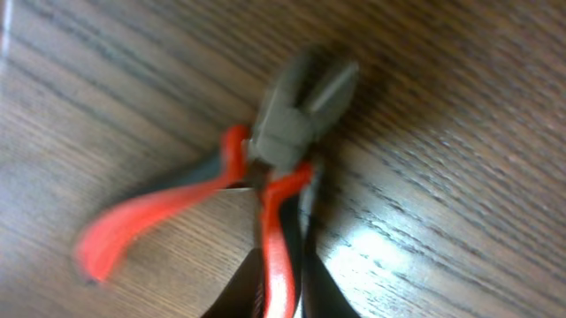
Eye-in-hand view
Looking at this photo, what's the depth of the spot at pixel [404, 71]? I need it in centimeters. No need to be exact.
Answer: 7 cm
nearer the camera? the spot at pixel [71, 214] or the spot at pixel [26, 22]
Answer: the spot at pixel [26, 22]
Which is more close to camera, the spot at pixel [531, 121] or the spot at pixel [286, 304]?
Answer: the spot at pixel [531, 121]
What is the distance between the camera and the spot at pixel [222, 36]? I need it in centimeters. No need to be exact.
Answer: 7 cm
Estimate the true distance between the spot at pixel [210, 61] and the spot at pixel [404, 71]. I need it in centimeters. No need to be exact.
Answer: 5 cm
please estimate depth for the spot at pixel [210, 61]
I need it in centimeters. No need to be exact.
Answer: 7 cm
